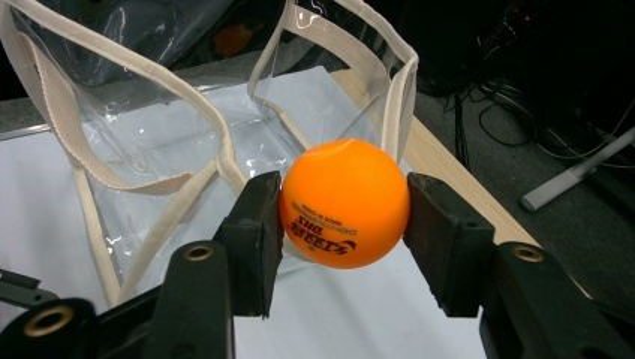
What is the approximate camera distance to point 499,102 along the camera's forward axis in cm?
161.7

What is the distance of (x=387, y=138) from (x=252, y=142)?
248mm

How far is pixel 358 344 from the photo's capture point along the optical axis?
11.58 inches

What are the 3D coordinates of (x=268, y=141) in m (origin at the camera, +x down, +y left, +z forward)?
(-0.048, 0.061, 0.414)

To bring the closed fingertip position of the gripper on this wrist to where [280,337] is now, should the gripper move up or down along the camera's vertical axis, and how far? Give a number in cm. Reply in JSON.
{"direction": "down", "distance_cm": 13.4}

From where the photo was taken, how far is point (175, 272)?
0.200ft

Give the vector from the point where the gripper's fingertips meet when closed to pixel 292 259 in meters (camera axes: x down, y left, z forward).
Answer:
(0.075, 0.033, 0.219)

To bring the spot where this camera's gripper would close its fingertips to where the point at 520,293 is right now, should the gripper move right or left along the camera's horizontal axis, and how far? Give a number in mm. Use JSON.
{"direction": "right", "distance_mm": 26}

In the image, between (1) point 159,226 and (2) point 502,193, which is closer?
(1) point 159,226

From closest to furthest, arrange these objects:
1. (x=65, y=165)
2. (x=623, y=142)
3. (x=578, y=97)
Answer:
(x=65, y=165), (x=623, y=142), (x=578, y=97)

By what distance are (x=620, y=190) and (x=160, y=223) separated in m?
1.789

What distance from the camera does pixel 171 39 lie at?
0.948 feet

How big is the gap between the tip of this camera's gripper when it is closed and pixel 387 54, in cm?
18.2

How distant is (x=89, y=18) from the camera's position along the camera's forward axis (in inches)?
9.19

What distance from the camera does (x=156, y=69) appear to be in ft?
0.624

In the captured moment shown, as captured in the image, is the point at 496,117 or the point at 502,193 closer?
the point at 502,193

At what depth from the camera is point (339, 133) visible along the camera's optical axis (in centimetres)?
44.7

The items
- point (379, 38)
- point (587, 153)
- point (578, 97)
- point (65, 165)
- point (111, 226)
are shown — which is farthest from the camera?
point (587, 153)

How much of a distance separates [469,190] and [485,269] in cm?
42.0

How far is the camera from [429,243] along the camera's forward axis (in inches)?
3.13

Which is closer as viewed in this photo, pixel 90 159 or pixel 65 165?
pixel 90 159

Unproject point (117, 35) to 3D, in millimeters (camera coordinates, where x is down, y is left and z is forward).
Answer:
(-112, 155, 251)

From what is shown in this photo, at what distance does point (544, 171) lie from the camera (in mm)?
1390

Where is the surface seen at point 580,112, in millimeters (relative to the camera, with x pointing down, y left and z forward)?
(-330, -1314, 1612)

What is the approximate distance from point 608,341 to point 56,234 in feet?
1.269

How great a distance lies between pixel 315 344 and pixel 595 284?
1.290 m

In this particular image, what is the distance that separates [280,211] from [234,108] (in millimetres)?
376
